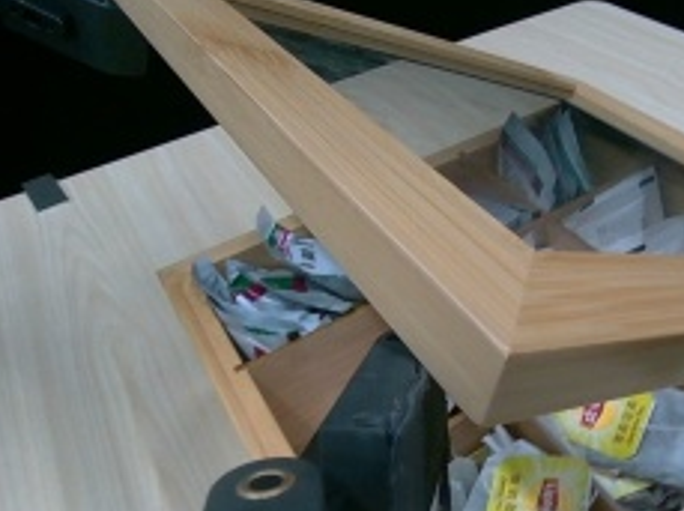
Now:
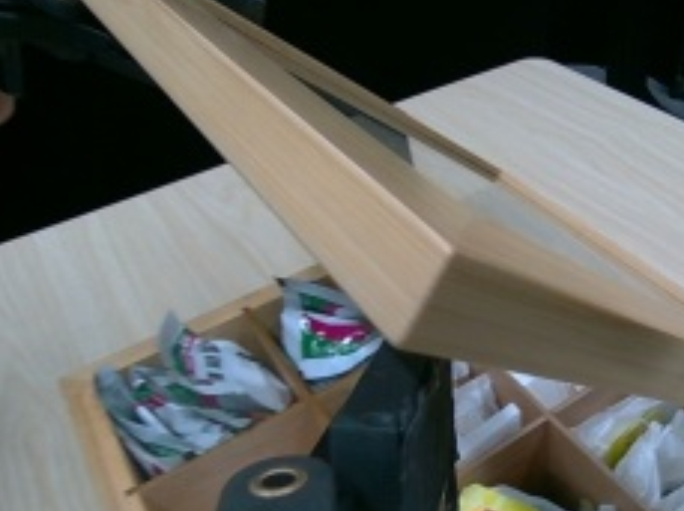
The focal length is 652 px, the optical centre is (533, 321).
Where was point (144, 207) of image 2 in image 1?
[210, 140]
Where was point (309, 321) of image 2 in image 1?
hidden
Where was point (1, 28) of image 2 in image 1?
moved
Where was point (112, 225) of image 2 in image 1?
[179, 157]
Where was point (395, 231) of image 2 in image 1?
moved
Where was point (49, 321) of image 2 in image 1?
[126, 243]
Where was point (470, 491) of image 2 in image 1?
hidden
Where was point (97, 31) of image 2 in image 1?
moved
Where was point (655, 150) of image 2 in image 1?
out of view
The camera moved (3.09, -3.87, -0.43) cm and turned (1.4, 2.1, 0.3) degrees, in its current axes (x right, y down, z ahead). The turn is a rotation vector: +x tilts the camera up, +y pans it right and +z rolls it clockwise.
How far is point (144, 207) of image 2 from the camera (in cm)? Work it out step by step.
In image 1: (210, 140)
Lens distortion: small
Without the rotation = (210, 140) rotated by (-1.4, -2.1, -0.3) degrees = (181, 156)
Disparity in y = 156 - 207 = -51 px
Pixels from centre = 156 - 321 = -165 px
Depth = (focal length * move down - pixels from centre * move ahead) / disparity = (652 * (-3.87) - (-165) * (-0.43)) / (-51) = (-2523.24 - 70.95) / (-51) = -2594.19 / (-51) = 50.9 cm
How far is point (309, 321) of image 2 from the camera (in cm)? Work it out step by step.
In image 1: hidden, so can't triangulate
Estimated depth ≈ 30.4 cm
